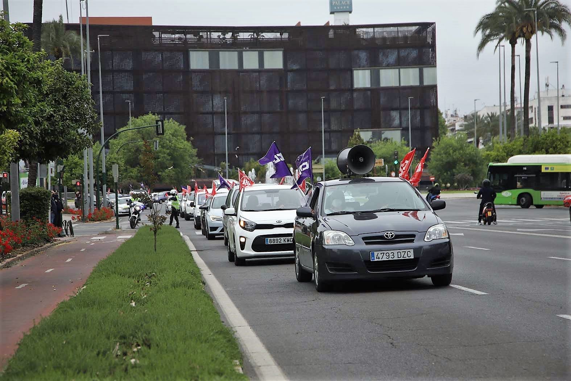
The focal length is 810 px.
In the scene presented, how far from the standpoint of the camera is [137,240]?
23828 millimetres

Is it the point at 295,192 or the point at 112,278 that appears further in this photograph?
the point at 295,192

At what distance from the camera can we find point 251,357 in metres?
6.87

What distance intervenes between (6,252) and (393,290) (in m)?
11.3

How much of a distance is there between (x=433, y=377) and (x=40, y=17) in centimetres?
2577

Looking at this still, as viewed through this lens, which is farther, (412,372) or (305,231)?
(305,231)

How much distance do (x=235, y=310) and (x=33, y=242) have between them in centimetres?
1545

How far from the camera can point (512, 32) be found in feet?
189

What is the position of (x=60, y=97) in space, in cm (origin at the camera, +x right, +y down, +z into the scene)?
(-670, -277, 2419)

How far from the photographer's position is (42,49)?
22.0 metres

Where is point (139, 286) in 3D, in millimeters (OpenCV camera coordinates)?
(-2053, 1346, 11469)

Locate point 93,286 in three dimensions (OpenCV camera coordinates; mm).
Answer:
(-2668, 1326, 11305)

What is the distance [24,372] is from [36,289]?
7.67 metres

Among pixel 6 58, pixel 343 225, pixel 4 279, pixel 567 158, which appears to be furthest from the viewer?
pixel 567 158

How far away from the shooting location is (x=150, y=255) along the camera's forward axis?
16.7 metres

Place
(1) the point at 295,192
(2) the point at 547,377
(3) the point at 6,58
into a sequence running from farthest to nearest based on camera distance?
1. (1) the point at 295,192
2. (3) the point at 6,58
3. (2) the point at 547,377

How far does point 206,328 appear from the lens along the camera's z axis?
7.36m

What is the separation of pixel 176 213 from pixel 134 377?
34.1 meters

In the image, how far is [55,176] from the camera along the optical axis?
140 feet

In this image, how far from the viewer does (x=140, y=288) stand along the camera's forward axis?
1120 cm

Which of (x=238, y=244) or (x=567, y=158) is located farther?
(x=567, y=158)

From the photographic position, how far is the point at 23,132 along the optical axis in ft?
68.6

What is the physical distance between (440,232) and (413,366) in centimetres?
470
